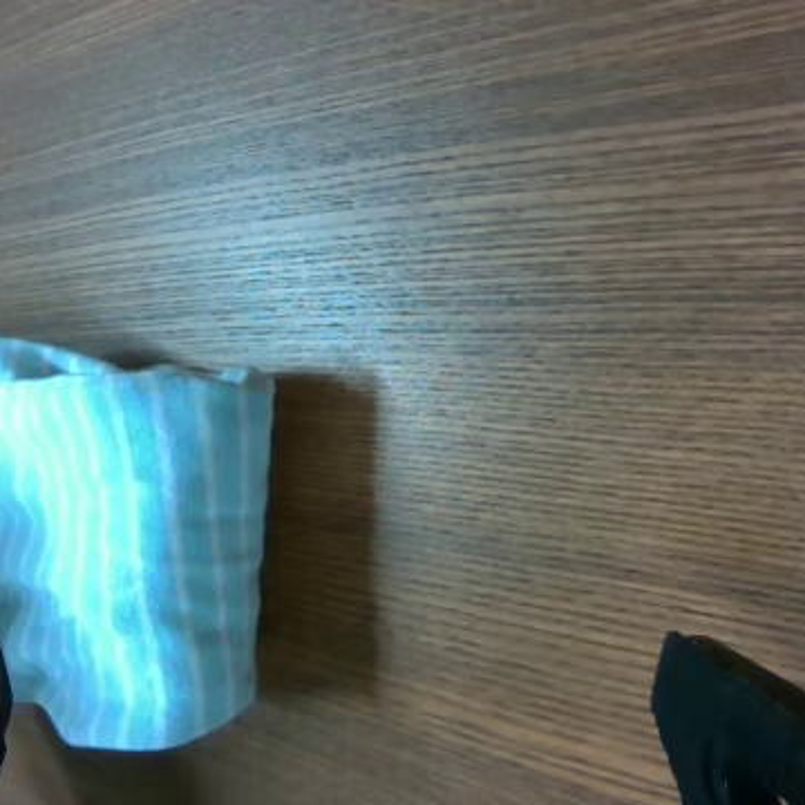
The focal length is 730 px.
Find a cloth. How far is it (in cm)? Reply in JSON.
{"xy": [65, 468], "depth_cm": 18.1}
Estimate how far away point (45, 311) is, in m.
0.266
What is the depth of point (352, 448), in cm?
19.8
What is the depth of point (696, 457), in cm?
15.2
